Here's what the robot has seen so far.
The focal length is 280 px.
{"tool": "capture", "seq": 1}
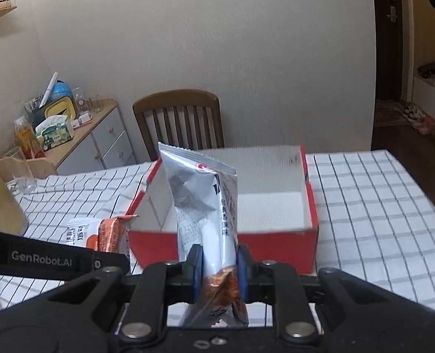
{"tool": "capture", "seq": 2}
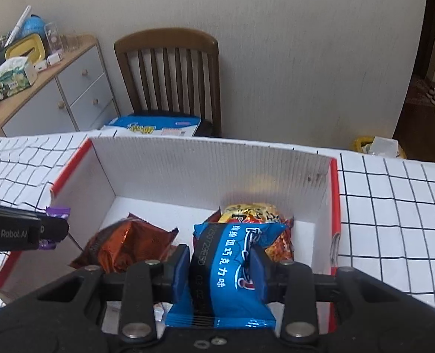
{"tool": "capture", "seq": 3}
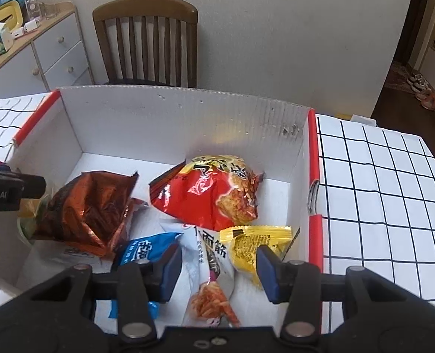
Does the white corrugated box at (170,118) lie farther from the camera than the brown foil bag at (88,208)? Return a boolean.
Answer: True
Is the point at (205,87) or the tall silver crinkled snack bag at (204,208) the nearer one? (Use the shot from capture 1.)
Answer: tall silver crinkled snack bag at (204,208)
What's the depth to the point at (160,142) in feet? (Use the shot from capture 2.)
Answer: 1.0
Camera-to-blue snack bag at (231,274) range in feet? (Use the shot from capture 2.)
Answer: 0.4
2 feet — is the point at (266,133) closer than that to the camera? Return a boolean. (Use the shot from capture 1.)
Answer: False
